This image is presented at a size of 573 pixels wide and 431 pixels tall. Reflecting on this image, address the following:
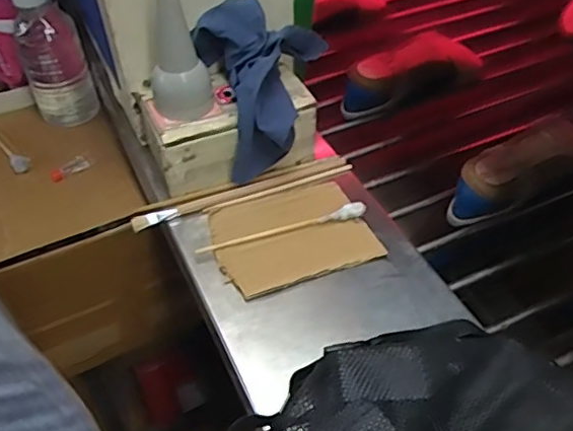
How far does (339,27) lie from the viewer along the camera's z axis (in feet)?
3.617

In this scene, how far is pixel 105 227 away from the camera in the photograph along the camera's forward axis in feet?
2.616

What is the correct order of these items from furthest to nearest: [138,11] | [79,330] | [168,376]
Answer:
[168,376] → [79,330] → [138,11]

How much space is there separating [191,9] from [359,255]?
1.146 feet

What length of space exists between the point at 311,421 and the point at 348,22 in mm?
847

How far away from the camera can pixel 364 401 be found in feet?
1.467

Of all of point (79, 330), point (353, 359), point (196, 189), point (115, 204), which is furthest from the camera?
point (79, 330)

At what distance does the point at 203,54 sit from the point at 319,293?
13.12 inches

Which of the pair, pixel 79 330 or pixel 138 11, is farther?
pixel 79 330

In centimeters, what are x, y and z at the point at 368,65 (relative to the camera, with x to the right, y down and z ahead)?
(12.7, -23.2, 89.7)

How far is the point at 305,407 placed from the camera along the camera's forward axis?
46.5 cm

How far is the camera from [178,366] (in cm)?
114.4

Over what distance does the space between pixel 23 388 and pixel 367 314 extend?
1.146 ft

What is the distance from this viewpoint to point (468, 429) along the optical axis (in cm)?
45.3

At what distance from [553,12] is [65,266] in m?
1.088

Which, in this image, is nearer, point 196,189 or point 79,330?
point 196,189

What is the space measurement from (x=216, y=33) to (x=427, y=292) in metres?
0.386

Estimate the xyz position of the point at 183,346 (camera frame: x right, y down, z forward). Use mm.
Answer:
(-190, 241, 1090)

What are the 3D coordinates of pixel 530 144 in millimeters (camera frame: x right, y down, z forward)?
(319, -93, 755)

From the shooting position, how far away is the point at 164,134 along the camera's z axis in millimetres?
672

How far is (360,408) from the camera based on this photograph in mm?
440

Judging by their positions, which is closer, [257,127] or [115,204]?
[257,127]

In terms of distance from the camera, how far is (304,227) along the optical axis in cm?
67.6
